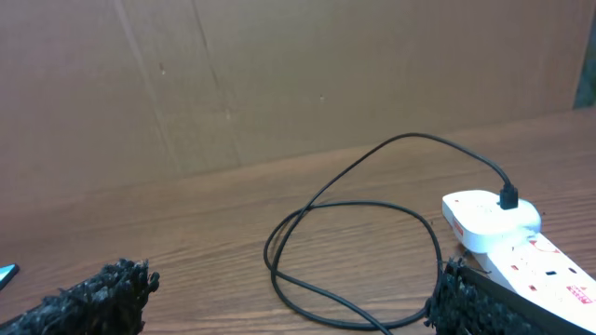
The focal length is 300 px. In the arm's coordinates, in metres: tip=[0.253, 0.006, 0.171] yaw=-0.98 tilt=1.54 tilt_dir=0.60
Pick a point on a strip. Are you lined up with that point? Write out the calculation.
Strip: at (551, 276)
Spot straight below the gripper: below the picture
Offset right in the picture ≈ 0.184 m
Offset up in the picture ≈ 0.113 m
Picture right, in the arm's axes = (cos(yaw), sin(yaw)) = (cos(-0.98), sin(-0.98)) = (0.557, -0.830)
Picture up, in the arm's axes = (-sin(yaw), cos(yaw)) = (0.830, 0.557)
Move = offset right · picture right + offset up · picture up = 0.184 · (0.557, -0.830) + 0.113 · (0.830, 0.557) = (0.196, -0.090) m
Goal = tip + move = (0.253, 0.006) + (0.196, -0.090) = (0.449, -0.084) m
Length of the move = √(0.196² + (-0.090)²) = 0.216 m
Lined up (within 0.02 m)? 0.216 ≥ 0.02, so no
